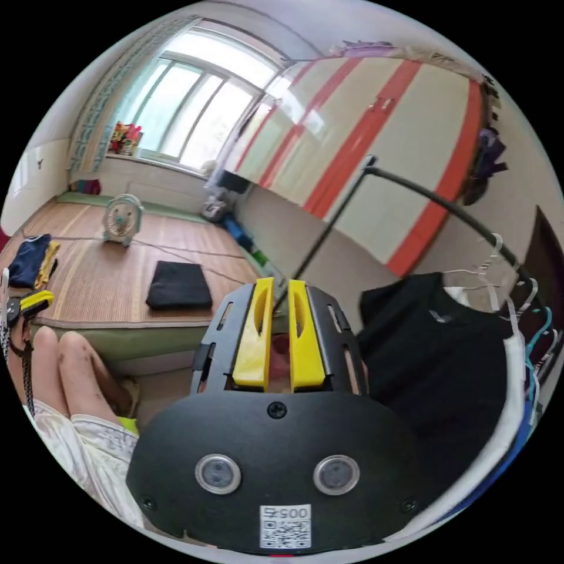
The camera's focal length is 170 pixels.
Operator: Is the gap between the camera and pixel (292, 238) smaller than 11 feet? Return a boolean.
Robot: True
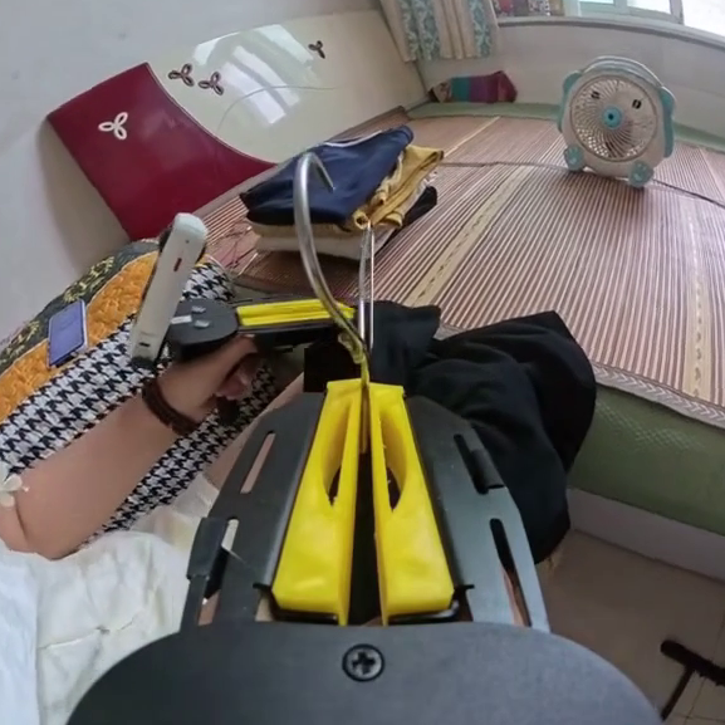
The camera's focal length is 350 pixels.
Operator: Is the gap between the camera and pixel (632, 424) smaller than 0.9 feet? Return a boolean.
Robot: False
